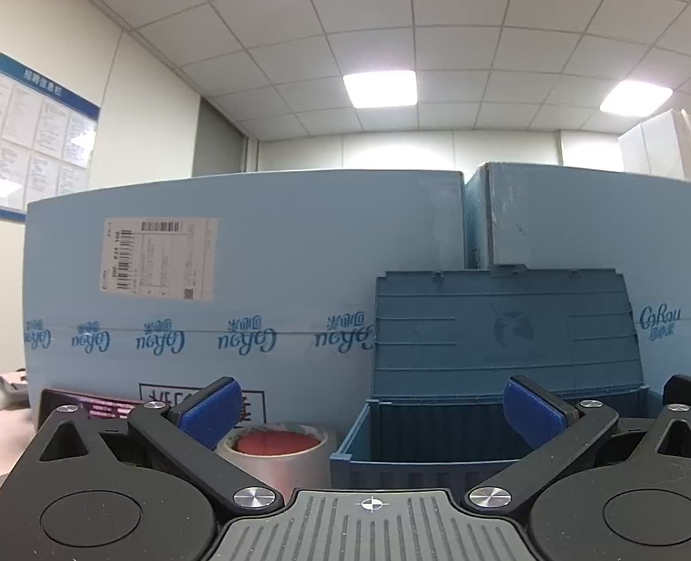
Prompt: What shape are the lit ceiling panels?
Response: The lit ceiling panels are rectangular.

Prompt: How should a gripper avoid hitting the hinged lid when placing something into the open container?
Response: It should lower the item straight down into the opening, staying in front of the raised lid.

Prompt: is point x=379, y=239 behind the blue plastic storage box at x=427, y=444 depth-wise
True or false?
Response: True.

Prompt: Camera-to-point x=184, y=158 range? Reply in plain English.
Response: Point x=184, y=158 has a depth from the camera of 3.04 meters.

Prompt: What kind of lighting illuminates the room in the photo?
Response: The room is lit by bright white panels set into the ceiling.

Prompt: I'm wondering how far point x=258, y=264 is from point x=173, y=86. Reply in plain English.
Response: Measured point to point, point x=173, y=86 and point x=258, y=264 are 3.17 meters apart.

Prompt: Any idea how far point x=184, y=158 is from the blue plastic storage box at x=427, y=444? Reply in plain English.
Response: The direct distance between point x=184, y=158 and the blue plastic storage box at x=427, y=444 works out to 3.31 meters.

